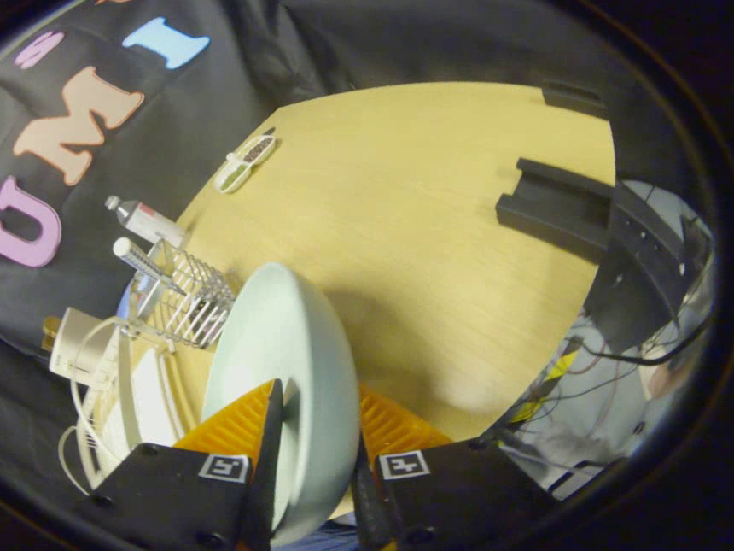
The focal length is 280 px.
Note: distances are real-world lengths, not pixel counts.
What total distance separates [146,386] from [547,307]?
0.485 m

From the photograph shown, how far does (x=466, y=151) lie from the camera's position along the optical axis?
25.1 cm

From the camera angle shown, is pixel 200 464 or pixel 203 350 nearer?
pixel 200 464

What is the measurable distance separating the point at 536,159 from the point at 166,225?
584 mm

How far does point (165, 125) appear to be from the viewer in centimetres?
51.6

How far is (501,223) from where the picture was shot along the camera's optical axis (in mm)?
196

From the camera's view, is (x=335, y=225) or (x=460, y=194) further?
(x=335, y=225)

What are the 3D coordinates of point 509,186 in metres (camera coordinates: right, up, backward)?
(0.127, 0.086, -0.209)

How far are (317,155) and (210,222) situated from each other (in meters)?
0.244

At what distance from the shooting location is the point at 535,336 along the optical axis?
15.2 cm

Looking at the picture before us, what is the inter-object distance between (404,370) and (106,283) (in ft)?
3.180

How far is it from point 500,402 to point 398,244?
0.533 ft

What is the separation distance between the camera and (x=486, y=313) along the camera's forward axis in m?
0.175

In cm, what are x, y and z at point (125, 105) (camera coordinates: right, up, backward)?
(-62.6, 55.7, -39.8)

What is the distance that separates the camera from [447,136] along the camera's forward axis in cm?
27.5

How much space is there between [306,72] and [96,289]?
1078 millimetres

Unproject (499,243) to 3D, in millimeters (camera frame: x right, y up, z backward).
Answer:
(101, 27, -194)

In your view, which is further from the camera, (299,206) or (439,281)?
(299,206)

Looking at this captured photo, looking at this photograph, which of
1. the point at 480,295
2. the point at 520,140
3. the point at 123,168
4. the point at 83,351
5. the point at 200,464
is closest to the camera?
the point at 200,464

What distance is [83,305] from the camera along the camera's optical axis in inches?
22.42

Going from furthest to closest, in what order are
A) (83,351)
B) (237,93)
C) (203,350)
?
(237,93) → (83,351) → (203,350)

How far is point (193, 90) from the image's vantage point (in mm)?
501

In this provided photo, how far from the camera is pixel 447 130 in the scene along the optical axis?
280 mm
